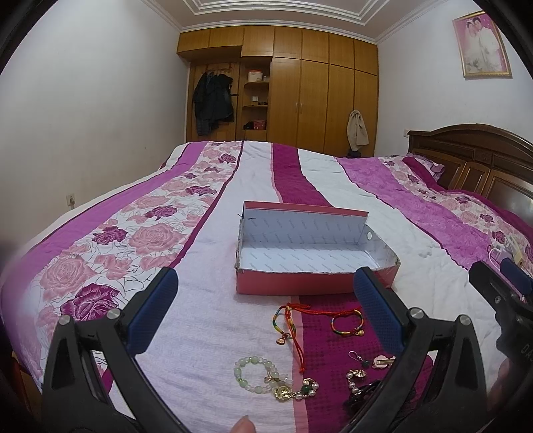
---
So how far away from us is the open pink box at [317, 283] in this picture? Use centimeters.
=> 26.8 centimeters.
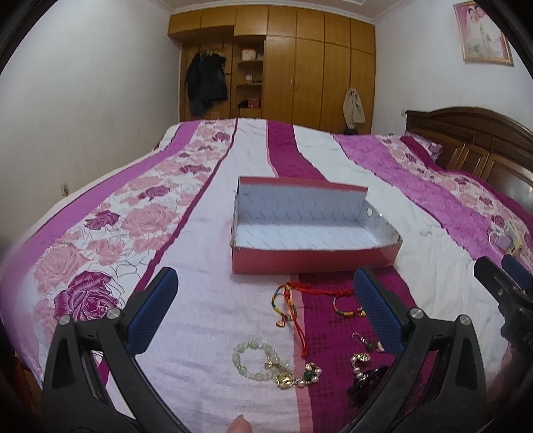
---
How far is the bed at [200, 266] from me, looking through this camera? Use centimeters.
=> 27.5 centimeters.
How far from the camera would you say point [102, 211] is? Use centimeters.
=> 38.5 centimeters.
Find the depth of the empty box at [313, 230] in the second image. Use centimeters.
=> 38.6 centimeters.
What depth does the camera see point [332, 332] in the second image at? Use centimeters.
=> 19.3 centimeters.
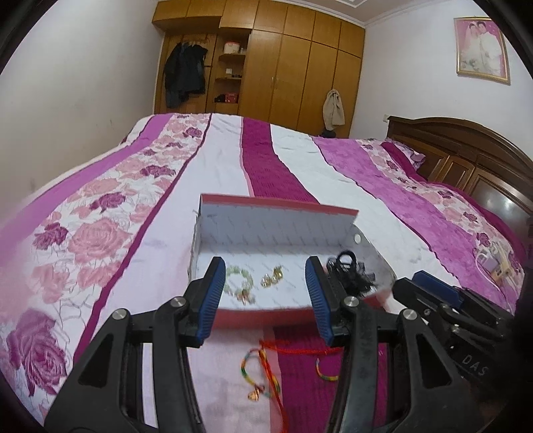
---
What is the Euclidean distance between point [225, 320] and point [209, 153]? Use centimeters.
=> 72.9 centimeters.
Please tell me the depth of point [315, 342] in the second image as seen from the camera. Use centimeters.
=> 18.3 centimeters.
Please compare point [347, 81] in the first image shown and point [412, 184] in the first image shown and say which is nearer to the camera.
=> Point [412, 184] in the first image shown.
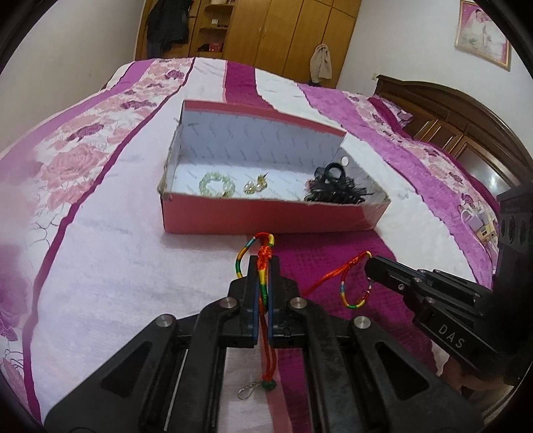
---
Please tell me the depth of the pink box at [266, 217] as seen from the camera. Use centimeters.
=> 18.4 centimeters.
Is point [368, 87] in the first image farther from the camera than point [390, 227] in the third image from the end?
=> Yes.
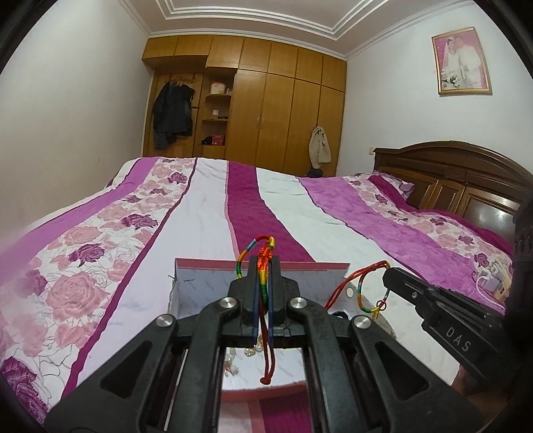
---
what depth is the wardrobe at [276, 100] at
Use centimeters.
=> 241.5 centimeters.
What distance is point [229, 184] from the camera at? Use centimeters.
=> 109.9 centimeters.
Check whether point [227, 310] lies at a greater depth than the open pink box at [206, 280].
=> No.
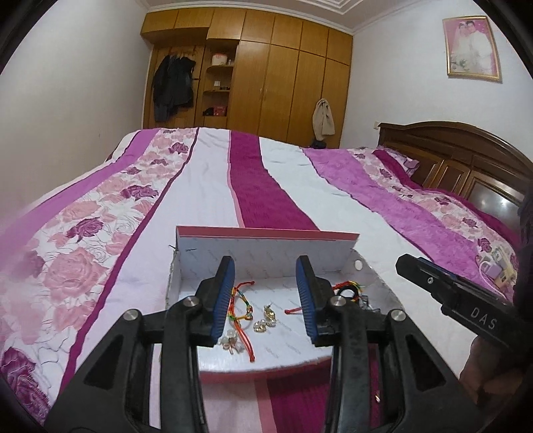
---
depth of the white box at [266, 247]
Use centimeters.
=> 27.7 centimeters.
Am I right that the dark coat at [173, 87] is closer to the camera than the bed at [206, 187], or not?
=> No.
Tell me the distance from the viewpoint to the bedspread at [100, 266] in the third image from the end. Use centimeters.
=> 12.6 centimeters.
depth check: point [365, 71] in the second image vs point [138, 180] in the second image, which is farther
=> Point [365, 71] in the second image.
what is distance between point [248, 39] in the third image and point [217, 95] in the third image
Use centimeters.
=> 100.2 centimeters.
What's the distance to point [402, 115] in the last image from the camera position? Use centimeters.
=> 149.7 centimeters.
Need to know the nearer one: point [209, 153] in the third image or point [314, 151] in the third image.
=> Point [209, 153] in the third image.
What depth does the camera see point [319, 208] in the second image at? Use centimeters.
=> 41.3 centimeters.
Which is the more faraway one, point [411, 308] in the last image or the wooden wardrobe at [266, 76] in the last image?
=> The wooden wardrobe at [266, 76] in the last image.
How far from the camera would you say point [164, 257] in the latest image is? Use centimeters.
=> 29.4 centimeters.
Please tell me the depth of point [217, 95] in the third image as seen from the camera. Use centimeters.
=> 264.6 centimeters.
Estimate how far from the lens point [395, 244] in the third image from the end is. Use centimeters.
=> 24.3 centimeters.
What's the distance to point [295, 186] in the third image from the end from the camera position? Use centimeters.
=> 29.1 centimeters.
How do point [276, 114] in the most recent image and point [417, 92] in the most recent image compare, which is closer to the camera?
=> Point [417, 92] in the most recent image.
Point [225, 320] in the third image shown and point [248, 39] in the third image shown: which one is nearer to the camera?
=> Point [225, 320] in the third image shown.
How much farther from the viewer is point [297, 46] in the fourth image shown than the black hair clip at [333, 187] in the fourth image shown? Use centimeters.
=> 169.1 centimeters.
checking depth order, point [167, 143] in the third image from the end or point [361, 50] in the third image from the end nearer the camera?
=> Point [167, 143] in the third image from the end.
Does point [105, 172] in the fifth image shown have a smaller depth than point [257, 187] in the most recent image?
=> No.
